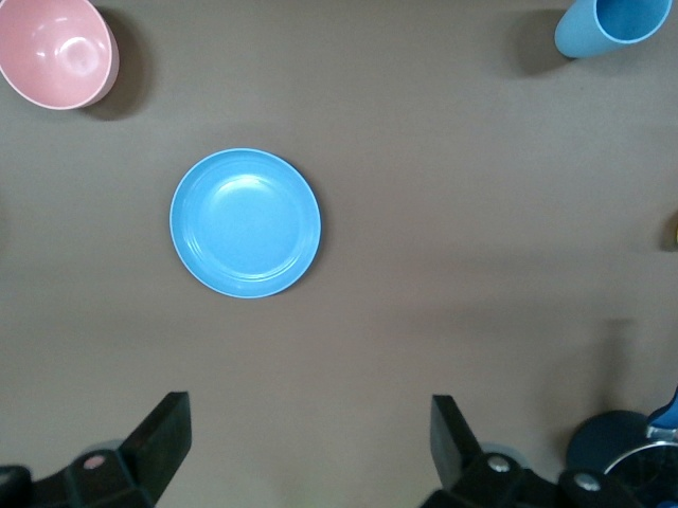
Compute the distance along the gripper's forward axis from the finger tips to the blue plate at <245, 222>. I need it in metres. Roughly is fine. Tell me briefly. Approximately 0.40 meters.
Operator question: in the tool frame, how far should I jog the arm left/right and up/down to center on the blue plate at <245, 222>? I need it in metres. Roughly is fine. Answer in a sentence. It's 0.12 meters to the left and 0.06 meters up.
